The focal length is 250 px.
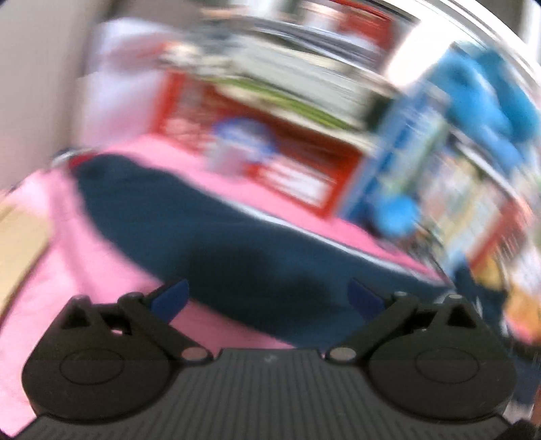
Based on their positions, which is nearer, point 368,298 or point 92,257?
point 368,298

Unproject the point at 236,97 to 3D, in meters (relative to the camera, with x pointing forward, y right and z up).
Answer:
(0.294, -0.042, 0.154)

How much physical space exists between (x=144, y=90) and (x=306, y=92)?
25.5cm

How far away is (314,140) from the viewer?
35.7 cm

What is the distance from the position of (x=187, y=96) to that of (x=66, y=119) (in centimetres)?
19.6

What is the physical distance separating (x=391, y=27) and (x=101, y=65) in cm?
41.8

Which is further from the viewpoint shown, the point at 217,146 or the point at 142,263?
the point at 217,146

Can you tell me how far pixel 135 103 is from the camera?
0.329m

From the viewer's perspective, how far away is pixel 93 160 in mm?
232

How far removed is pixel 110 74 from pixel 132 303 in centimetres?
33.1

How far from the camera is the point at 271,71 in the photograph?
29.4cm

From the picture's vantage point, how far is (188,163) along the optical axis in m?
0.372

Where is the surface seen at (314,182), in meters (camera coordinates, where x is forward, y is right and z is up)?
(0.383, 0.069, 0.057)

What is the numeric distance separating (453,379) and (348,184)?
0.353m

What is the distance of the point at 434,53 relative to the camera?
256 mm

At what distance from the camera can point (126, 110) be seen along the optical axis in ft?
1.050

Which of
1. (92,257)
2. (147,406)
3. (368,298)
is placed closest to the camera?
(147,406)

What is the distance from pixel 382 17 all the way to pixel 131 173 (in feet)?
1.366

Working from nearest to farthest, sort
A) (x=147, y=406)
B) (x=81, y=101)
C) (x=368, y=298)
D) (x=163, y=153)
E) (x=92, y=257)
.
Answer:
(x=147, y=406) → (x=368, y=298) → (x=92, y=257) → (x=81, y=101) → (x=163, y=153)

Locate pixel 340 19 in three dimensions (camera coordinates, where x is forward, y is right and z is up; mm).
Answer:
(269, 102, 287)

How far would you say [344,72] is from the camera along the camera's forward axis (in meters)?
0.276

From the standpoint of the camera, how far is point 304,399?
1.70 inches

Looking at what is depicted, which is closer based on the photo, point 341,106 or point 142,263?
point 142,263
